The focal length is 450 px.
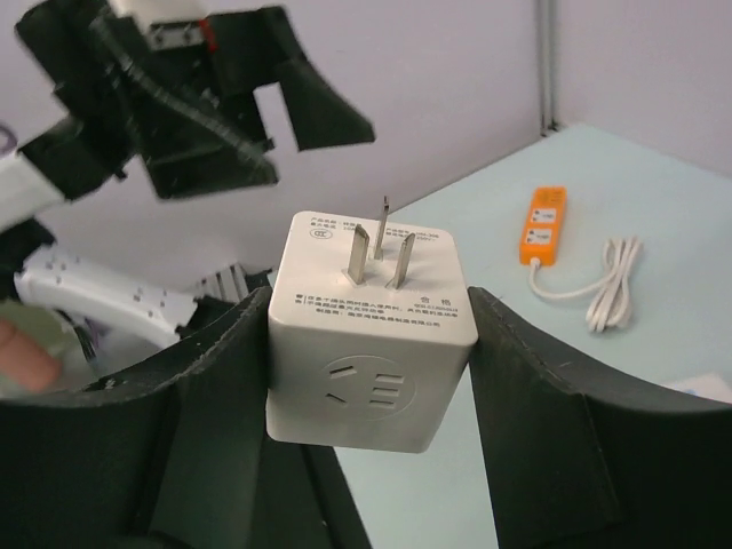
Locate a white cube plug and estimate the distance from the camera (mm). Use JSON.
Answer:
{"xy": [372, 332], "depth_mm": 115}

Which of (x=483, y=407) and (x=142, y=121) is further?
(x=142, y=121)

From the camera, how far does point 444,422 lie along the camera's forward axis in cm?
54.2

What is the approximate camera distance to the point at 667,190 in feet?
2.480

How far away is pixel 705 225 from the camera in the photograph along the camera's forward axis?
2.190 ft

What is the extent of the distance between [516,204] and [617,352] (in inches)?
15.33

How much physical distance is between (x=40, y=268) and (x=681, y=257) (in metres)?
0.838

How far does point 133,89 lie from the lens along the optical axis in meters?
0.270

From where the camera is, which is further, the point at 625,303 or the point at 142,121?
the point at 625,303

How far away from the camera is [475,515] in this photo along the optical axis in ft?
1.483

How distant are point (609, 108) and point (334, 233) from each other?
0.853 meters

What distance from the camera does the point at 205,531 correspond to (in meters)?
0.084

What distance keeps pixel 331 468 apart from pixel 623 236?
1.836ft

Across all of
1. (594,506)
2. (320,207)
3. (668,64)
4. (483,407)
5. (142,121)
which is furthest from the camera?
(320,207)

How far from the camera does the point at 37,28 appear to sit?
288 mm

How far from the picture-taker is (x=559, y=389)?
7.1 centimetres

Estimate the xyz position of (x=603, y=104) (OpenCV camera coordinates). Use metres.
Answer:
(0.428, -0.318, 0.818)

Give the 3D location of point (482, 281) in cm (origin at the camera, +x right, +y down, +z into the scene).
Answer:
(17.8, 0.8, 71.7)
